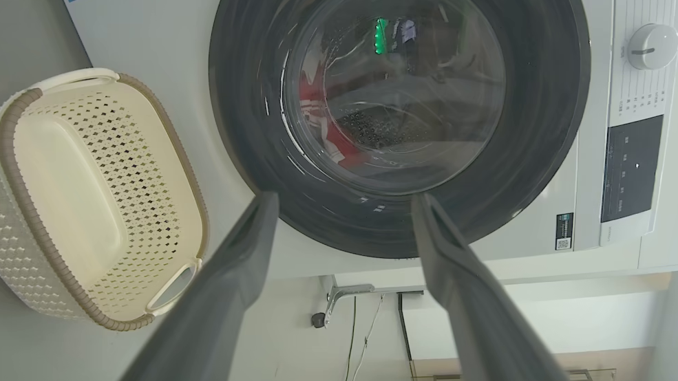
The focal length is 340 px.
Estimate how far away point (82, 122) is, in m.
0.45
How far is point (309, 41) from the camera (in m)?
0.49
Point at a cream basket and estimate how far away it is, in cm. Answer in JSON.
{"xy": [72, 188], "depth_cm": 48.2}
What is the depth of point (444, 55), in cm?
47.6
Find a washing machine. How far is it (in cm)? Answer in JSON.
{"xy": [387, 52], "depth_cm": 49.7}
